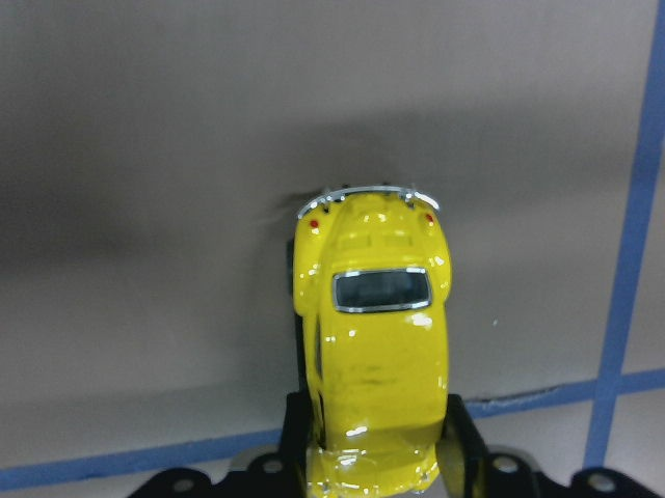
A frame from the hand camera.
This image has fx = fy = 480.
Between point column 276, row 211 and point column 191, row 16, how far is it?
(a) 58 millimetres
(b) 30 millimetres
(a)
Need depth of point column 216, row 56 from the camera.
(a) 132 millimetres
(b) 632 millimetres
(c) 288 millimetres
(d) 1386 millimetres
(a)
Which of these is closer to the viewer: point column 351, row 291 or point column 276, row 211?
(a) point column 351, row 291
(b) point column 276, row 211
(a)
Please report the distance between the lens and point column 124, row 78.
(a) 131 millimetres
(b) 68 millimetres
(a)
From the camera's point of view, which is nearer: point column 564, row 382 or point column 191, row 16?
(a) point column 191, row 16
(b) point column 564, row 382
(a)
Please report the distance between the lens and point column 30, row 45.
(a) 227 millimetres
(b) 411 millimetres
(c) 125 millimetres
(c)
Point column 124, row 78 from point column 564, row 382, distance?
(a) 272 millimetres
(b) 394 millimetres
(c) 188 millimetres
(c)
